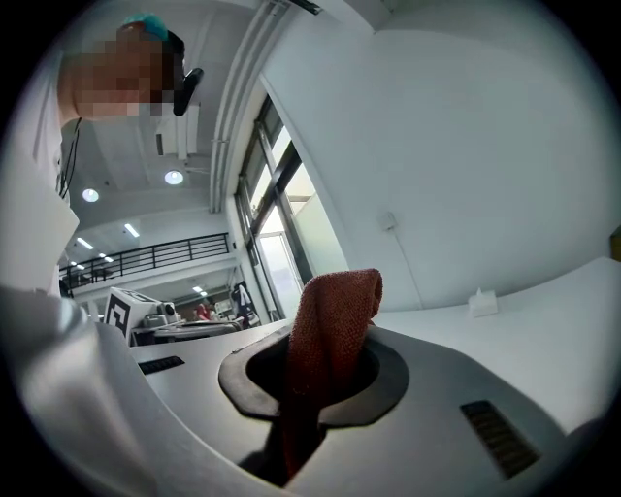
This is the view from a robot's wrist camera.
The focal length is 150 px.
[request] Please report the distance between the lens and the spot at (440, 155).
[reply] Maybe 451 millimetres.
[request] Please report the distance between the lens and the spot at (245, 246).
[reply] Maybe 4093 millimetres.
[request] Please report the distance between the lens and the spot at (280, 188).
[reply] Maybe 2108 millimetres.
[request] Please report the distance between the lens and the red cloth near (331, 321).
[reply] Maybe 74 millimetres.
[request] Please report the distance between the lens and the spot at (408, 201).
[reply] Maybe 616 millimetres.
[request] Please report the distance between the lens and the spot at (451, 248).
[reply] Maybe 499 millimetres.
